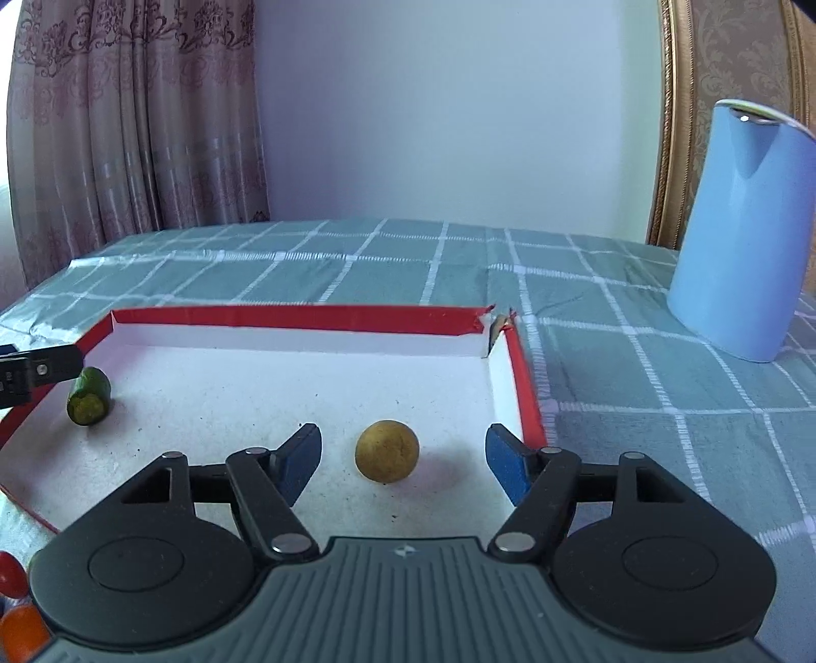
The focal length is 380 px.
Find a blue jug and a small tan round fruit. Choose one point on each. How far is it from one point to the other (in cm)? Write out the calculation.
Blue jug: at (723, 265), depth: about 24.5 cm
Small tan round fruit: at (386, 454), depth: about 16.2 cm
Difference in the image plane: about 31.4 cm
Depth difference = 24.5 - 16.2 = 8.3 cm
Total distance = sqrt(difference in the image plane^2 + depth difference^2) = sqrt(31.4^2 + 8.3^2) = 32.5 cm
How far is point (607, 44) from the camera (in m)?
0.61
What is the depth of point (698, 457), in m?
0.17
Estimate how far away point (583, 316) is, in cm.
30.5
